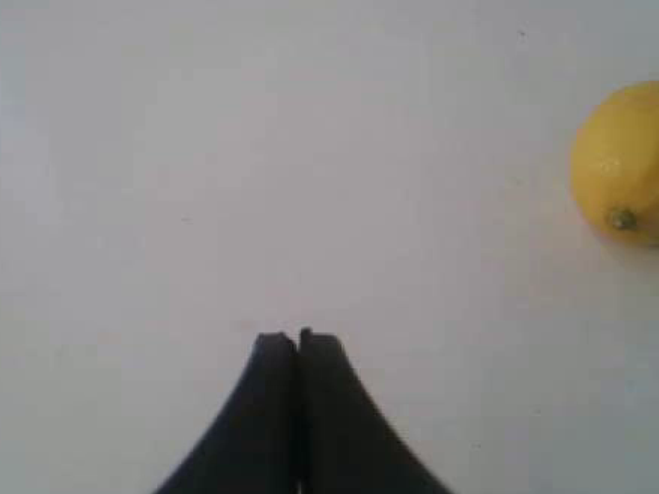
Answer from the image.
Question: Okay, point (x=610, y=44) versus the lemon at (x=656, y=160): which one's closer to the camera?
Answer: the lemon at (x=656, y=160)

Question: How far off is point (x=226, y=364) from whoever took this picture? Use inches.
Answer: 10.7 inches

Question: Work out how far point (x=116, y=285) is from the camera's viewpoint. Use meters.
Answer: 0.302 meters

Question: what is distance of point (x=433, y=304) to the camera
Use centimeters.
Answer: 28.0 centimeters

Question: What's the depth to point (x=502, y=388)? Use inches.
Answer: 10.0 inches

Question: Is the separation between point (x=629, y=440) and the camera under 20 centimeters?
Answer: no

